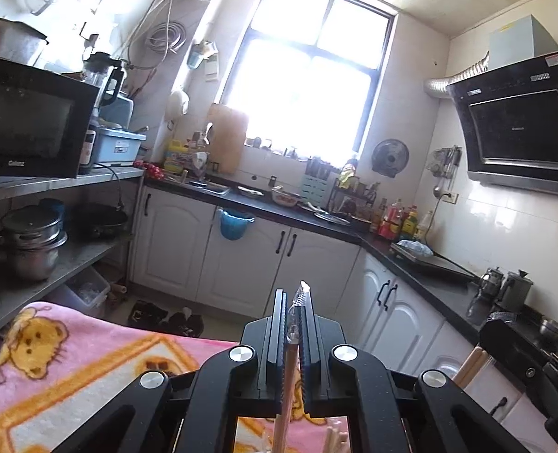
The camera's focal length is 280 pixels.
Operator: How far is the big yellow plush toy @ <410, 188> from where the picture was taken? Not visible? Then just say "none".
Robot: none
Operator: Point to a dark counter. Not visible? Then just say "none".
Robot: <417, 274>
